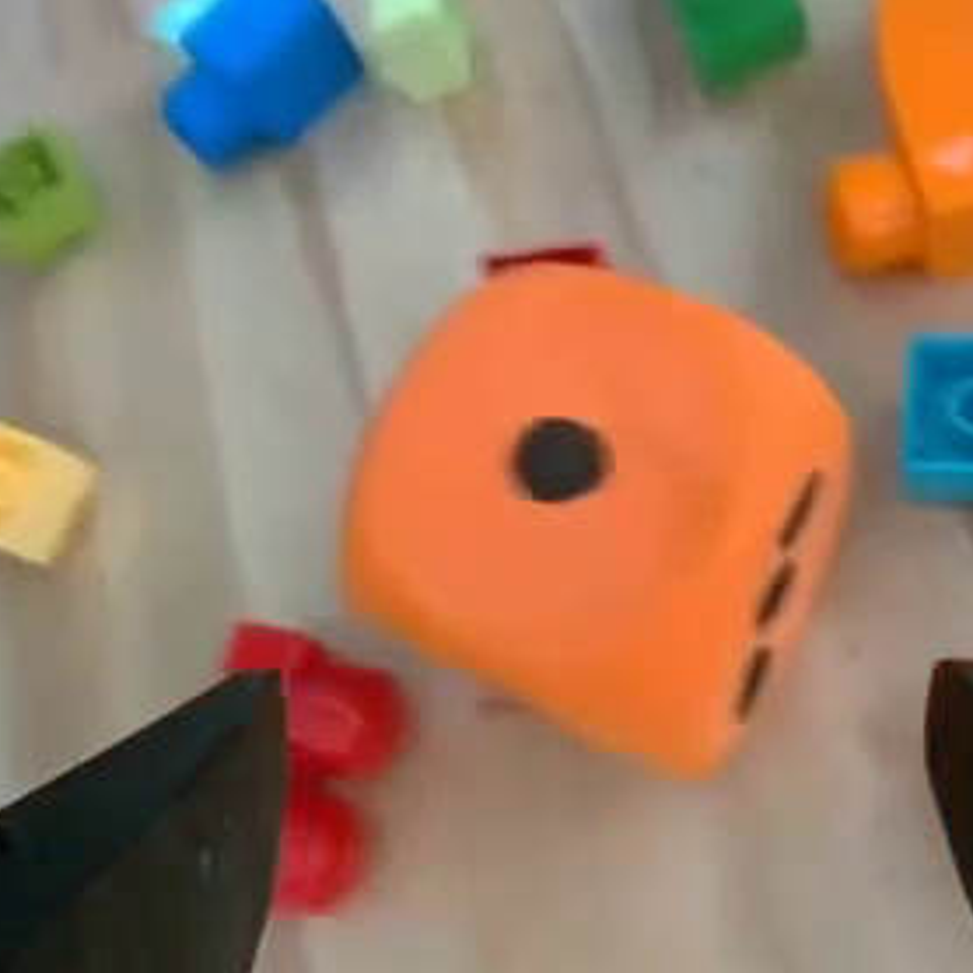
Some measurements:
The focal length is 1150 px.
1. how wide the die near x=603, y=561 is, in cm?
9.1cm.
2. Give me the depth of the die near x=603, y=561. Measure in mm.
198mm.
